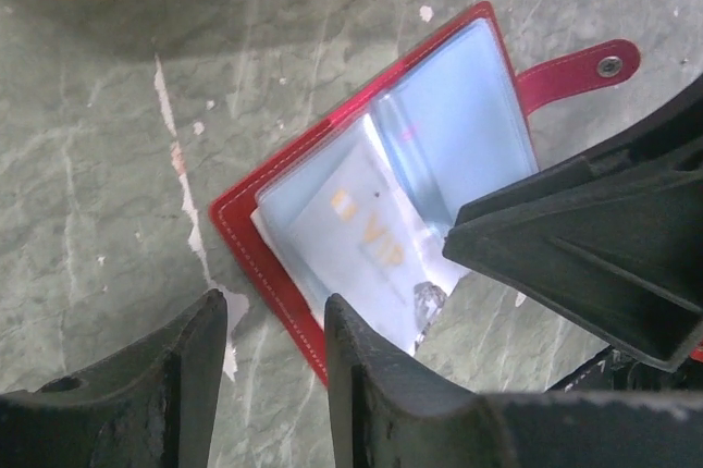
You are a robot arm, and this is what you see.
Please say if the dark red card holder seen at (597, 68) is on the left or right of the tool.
right
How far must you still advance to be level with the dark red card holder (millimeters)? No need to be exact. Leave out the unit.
123
